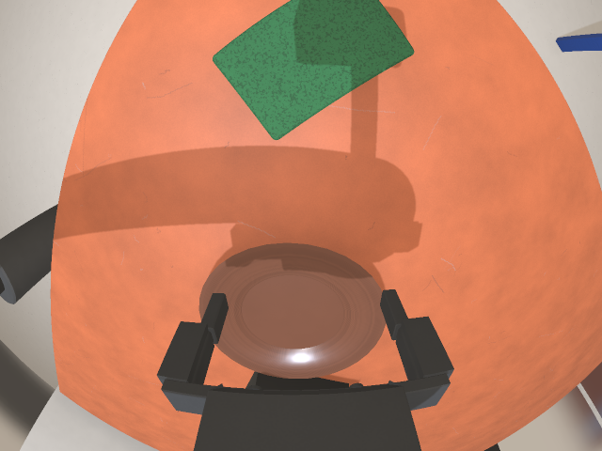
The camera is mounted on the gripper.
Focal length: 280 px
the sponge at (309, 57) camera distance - 11.7 centimeters
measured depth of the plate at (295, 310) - 20.8 centimeters
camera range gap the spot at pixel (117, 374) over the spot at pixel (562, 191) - 12.5 centimeters
